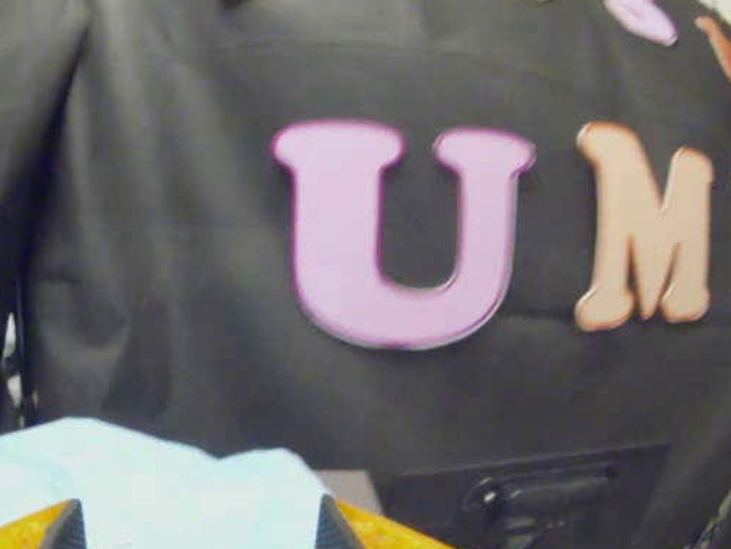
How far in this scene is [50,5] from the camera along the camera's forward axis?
396mm

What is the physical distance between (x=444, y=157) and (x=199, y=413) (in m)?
0.462

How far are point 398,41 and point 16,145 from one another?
47.9cm

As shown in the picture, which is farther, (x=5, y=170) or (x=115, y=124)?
(x=115, y=124)

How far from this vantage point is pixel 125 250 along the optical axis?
1.607 feet

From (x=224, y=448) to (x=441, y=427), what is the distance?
0.278 m

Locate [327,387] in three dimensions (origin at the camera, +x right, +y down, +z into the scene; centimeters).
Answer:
(-4.2, 15.2, 55.2)

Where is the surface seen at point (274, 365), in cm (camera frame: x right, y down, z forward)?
(-10.4, 12.2, 54.1)

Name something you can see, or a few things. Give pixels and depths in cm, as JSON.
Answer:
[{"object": "black latch-like handle", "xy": [528, 494], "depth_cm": 38.6}]

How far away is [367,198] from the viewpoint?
0.548 m

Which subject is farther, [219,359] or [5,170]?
[219,359]

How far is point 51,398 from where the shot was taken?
1.475 feet

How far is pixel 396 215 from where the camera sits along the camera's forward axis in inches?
21.83

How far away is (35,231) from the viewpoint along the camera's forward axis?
0.445 metres

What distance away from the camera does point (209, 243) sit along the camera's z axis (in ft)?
1.713

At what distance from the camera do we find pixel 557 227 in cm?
58.4

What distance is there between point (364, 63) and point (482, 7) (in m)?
0.232
